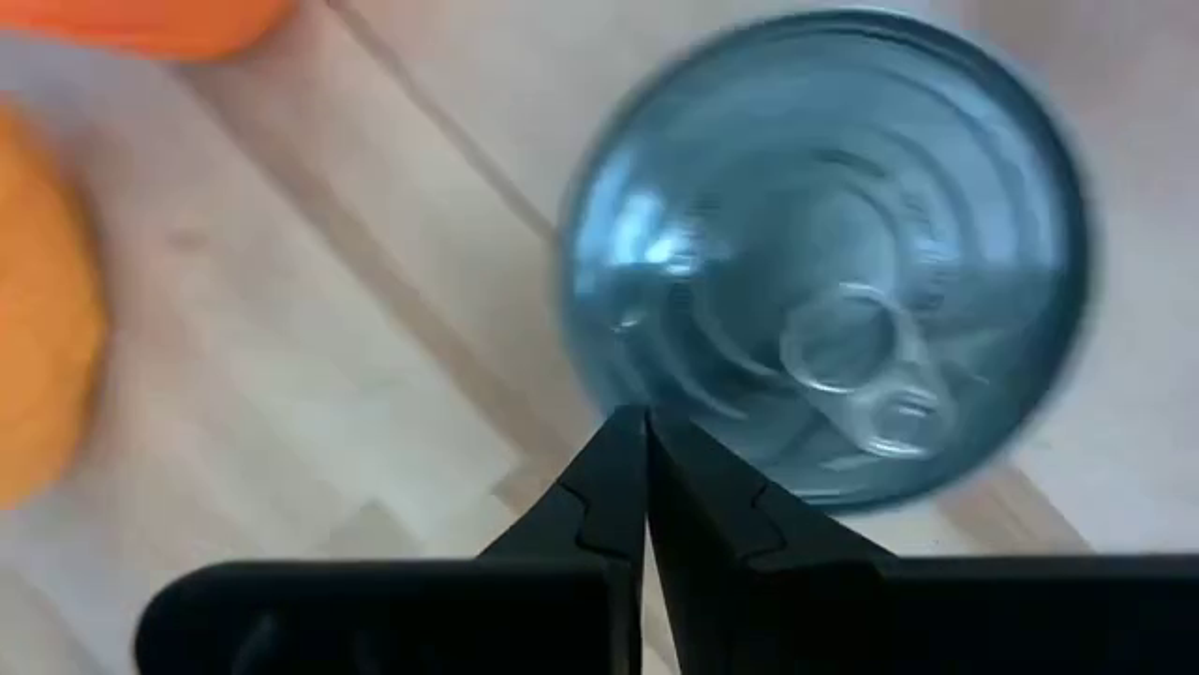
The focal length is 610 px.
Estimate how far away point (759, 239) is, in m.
0.127
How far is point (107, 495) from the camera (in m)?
0.194
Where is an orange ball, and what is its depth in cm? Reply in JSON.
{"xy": [51, 299], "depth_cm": 15.5}
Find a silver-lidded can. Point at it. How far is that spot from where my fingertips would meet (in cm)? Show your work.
Where the fingertips would meet: pixel (653, 436), depth ≈ 10.9 cm
Silver-lidded can: pixel (827, 252), depth ≈ 12.5 cm
Forward = object depth - fingertip depth = 12.5 - 10.9 = 1.6 cm
Right of the fingertips ≈ 3.7 cm
Down from the fingertips ≈ -3.5 cm
Distance = sqrt(forward^2 + right^2 + down^2) = sqrt(1.6^2 + 3.7^2 + (-3.5)^2) = 5.3 cm
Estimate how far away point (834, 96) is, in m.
0.118
